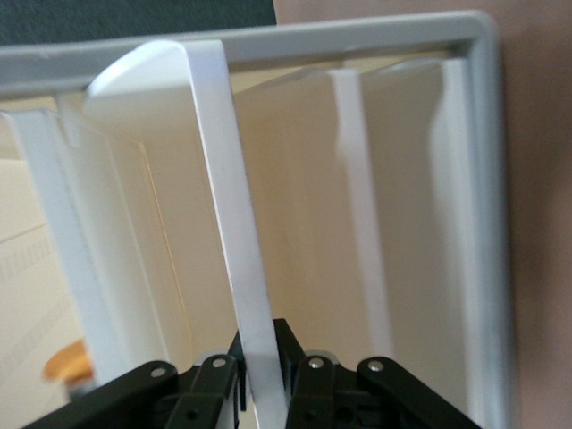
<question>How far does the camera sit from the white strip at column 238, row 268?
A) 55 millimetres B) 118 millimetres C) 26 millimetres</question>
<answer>B</answer>
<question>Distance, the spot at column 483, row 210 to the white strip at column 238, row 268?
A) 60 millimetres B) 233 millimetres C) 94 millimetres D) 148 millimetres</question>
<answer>D</answer>
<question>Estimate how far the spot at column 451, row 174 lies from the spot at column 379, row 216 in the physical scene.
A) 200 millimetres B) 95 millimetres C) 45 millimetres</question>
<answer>B</answer>
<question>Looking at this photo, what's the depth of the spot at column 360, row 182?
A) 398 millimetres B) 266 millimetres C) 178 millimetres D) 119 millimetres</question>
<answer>C</answer>
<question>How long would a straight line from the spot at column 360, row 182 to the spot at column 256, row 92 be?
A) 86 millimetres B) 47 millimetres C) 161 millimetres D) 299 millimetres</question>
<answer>A</answer>
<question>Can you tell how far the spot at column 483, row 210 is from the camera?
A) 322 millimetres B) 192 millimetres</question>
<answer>B</answer>
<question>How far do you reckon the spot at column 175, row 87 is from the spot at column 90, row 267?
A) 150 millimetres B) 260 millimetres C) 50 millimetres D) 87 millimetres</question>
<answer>D</answer>
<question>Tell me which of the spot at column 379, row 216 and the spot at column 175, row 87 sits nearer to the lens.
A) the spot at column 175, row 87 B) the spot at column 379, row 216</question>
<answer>A</answer>
